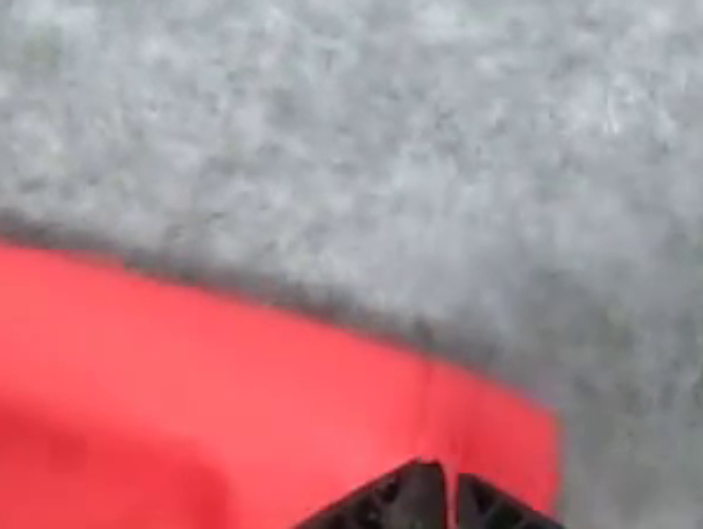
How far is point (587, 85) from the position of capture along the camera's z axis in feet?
0.438

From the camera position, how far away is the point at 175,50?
134 mm

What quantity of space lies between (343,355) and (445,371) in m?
0.013

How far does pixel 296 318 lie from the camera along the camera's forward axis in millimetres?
136

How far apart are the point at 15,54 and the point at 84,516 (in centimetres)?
5.7

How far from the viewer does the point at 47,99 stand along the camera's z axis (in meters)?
0.135

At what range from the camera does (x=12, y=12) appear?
13.4cm

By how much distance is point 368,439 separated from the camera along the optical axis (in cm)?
13.2

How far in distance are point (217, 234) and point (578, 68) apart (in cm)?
5.1

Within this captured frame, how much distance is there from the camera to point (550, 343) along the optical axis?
13.9 centimetres

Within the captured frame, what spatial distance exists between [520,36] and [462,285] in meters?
0.033

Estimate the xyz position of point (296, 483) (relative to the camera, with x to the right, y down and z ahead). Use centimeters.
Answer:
(-0.7, 2.8, 13.5)

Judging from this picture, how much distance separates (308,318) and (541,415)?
0.111ft

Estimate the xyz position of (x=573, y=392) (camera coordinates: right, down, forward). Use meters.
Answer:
(0.030, 0.017, 0.139)

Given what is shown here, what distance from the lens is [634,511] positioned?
0.465 ft

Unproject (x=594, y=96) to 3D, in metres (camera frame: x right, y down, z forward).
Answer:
(0.031, -0.022, 0.134)

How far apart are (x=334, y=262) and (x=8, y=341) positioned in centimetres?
3.9

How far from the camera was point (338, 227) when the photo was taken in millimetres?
137
